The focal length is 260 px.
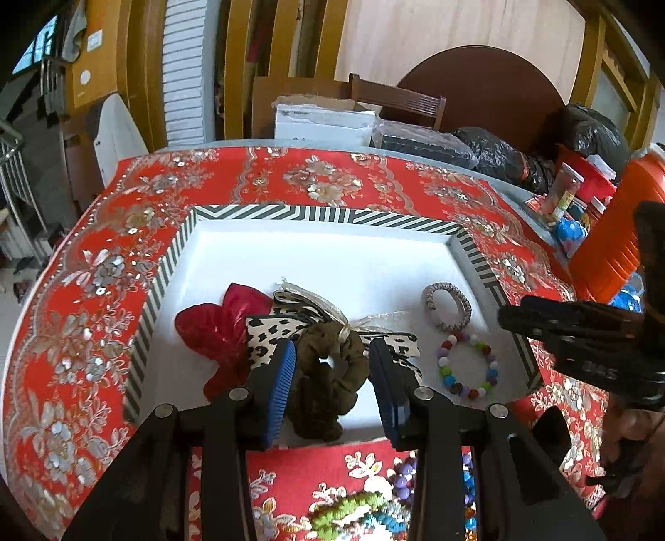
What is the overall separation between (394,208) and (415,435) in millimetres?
349

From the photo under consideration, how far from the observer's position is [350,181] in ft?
1.334

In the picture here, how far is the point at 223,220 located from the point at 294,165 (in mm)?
222

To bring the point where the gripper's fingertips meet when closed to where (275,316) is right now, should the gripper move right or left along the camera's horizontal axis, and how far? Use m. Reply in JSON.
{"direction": "left", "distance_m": 0.042}

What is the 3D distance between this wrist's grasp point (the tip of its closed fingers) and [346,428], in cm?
7.7

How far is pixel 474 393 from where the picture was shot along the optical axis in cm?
18.1

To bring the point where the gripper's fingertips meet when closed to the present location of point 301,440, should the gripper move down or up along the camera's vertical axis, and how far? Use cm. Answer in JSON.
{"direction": "down", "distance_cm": 6.7}

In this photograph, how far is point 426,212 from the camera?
0.378m

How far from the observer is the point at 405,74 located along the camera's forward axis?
0.818m

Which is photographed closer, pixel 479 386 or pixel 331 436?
pixel 331 436

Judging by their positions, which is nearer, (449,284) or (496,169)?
(449,284)

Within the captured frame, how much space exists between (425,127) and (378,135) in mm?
436

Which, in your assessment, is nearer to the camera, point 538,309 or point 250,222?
point 538,309

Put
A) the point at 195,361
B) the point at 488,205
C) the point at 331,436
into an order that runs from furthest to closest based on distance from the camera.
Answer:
the point at 488,205
the point at 195,361
the point at 331,436

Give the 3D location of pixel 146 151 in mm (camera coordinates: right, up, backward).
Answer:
(-763, 523, -738)

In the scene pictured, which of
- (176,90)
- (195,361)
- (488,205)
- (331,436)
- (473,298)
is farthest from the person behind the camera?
(176,90)

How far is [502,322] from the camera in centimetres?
16.0

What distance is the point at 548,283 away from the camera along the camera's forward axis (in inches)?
12.51

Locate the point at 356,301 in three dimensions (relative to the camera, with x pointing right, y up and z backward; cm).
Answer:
(2.2, -2.0, -23.8)

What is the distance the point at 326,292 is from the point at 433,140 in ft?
2.102

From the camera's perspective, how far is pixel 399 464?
0.478 feet

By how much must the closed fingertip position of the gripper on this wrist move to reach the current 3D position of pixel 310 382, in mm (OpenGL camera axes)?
(-14, -31, -24)

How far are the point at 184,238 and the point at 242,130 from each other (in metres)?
0.896

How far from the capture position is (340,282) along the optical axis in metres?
0.250

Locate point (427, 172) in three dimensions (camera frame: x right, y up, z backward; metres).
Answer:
(0.208, 0.236, -0.500)

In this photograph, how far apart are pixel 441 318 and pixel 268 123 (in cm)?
93.6

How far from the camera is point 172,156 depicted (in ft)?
1.297
